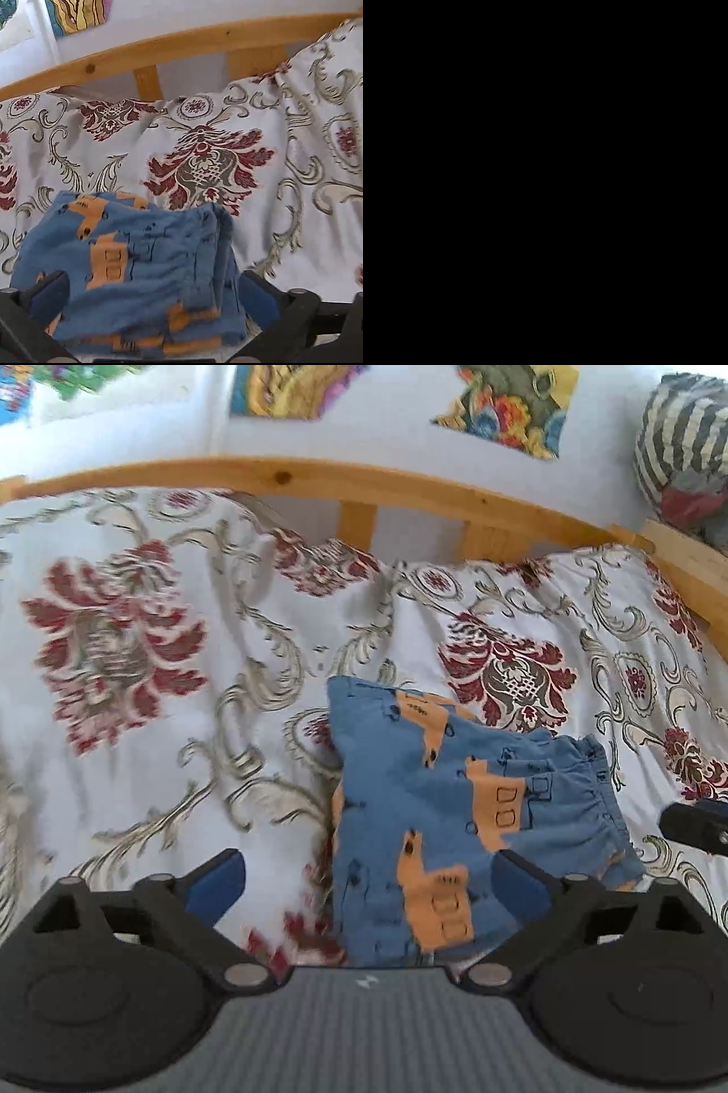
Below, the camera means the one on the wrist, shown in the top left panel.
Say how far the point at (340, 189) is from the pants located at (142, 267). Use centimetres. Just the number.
22.2
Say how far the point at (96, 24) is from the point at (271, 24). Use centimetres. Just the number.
37.2
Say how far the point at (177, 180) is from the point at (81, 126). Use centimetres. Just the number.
26.2
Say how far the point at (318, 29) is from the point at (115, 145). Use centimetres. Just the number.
45.3
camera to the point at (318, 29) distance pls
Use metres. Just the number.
0.527
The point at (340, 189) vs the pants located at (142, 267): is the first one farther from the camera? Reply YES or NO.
YES.
